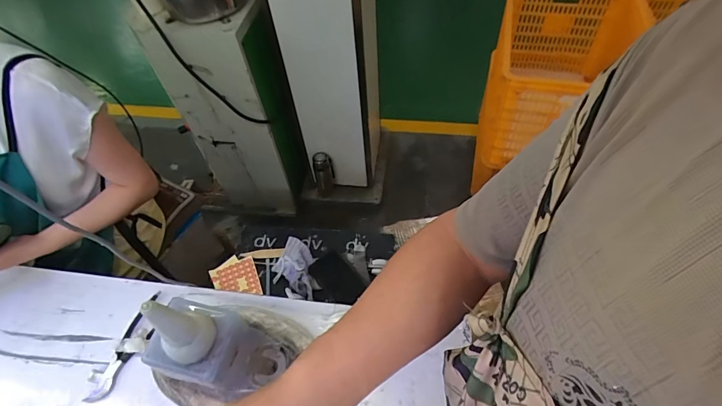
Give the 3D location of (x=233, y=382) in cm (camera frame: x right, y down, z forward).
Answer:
(-20.0, 28.2, 61.6)

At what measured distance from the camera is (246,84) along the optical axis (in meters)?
1.201

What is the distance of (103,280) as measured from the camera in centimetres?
77.5

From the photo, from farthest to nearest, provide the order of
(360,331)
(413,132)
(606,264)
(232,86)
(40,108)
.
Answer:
1. (413,132)
2. (232,86)
3. (40,108)
4. (360,331)
5. (606,264)

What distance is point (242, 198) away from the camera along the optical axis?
1712 millimetres

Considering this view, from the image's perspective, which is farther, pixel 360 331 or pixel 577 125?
pixel 360 331

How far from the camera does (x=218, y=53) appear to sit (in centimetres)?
114.7

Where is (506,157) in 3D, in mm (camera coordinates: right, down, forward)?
(493, -154, 1327)

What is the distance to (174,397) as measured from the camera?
62.9 centimetres

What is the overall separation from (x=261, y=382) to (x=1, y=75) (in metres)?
0.702

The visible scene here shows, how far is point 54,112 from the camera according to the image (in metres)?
0.723

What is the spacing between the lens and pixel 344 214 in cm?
174.4

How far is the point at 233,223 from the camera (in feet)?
5.796

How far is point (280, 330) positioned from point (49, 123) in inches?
22.86

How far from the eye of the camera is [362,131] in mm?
1662

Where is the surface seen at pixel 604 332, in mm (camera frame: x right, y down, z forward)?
(120, 64, 193)

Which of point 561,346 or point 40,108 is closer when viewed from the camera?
point 561,346

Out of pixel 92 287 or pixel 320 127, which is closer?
pixel 92 287

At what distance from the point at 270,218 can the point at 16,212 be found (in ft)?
3.121

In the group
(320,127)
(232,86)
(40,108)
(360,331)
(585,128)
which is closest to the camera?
(585,128)

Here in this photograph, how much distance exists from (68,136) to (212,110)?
61.2cm

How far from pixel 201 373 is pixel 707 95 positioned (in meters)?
0.606

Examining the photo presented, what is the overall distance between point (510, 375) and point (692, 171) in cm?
16.0
